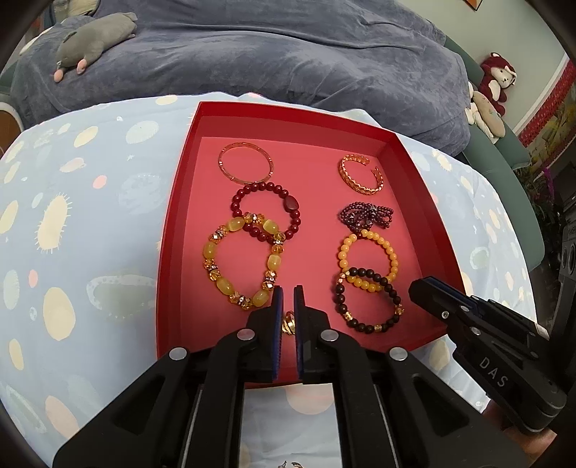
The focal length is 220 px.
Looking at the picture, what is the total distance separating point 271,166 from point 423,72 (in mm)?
1184

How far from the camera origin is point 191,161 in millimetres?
180

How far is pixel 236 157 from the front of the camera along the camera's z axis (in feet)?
0.72

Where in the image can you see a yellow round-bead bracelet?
[367,260]

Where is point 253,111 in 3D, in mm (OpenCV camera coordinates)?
(-37, -130, 208)

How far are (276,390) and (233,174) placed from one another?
7.63 inches

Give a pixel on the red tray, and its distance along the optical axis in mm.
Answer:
(180,223), 153 mm

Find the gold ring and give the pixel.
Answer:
[288, 324]

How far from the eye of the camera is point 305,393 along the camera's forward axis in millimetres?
133

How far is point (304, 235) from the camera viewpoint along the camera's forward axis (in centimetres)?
19.8

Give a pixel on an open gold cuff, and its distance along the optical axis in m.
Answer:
(361, 174), 0.257 m

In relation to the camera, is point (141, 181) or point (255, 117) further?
point (255, 117)

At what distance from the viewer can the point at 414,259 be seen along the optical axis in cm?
21.6

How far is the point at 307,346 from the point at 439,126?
1121 millimetres

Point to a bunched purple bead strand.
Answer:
(365, 216)

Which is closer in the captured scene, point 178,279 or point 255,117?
point 178,279

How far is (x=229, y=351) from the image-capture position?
0.07 meters

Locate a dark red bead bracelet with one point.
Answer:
(268, 210)

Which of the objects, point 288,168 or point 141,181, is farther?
point 288,168

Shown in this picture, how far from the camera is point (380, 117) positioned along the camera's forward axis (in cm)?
72.7

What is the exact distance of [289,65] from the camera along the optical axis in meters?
0.57

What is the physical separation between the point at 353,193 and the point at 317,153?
0.218 ft

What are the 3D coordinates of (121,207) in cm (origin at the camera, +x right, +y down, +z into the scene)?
(-15.6, -2.5, 16.4)
